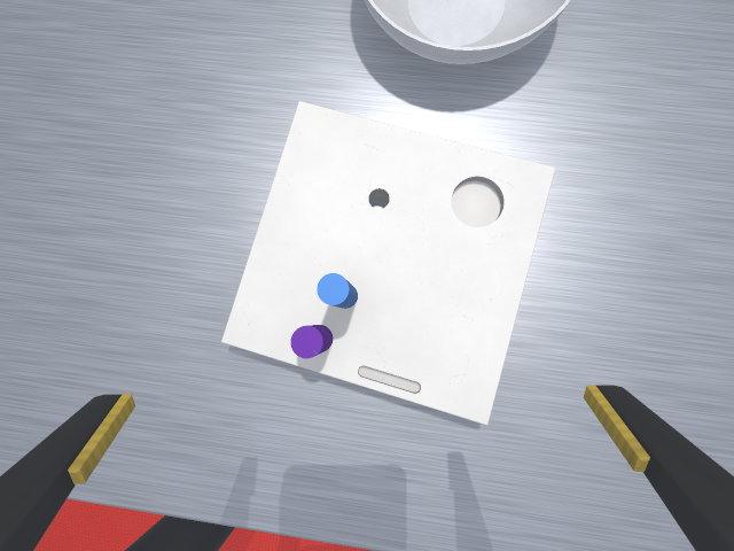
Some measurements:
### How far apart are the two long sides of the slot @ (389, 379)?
0.8 centimeters.

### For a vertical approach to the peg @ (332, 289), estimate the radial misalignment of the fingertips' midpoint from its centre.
4.0 centimeters.

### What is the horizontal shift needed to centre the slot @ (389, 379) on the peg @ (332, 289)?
6.0 centimeters.

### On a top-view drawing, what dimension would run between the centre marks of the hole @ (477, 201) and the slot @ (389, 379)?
12.9 centimeters.

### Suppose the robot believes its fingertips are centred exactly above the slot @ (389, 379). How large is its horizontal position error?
2.1 centimeters.

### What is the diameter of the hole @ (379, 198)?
1.4 centimeters.

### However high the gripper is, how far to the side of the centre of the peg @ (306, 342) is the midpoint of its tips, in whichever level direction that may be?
3.9 centimeters.

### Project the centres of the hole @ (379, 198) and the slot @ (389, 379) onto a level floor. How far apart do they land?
11.8 centimeters.

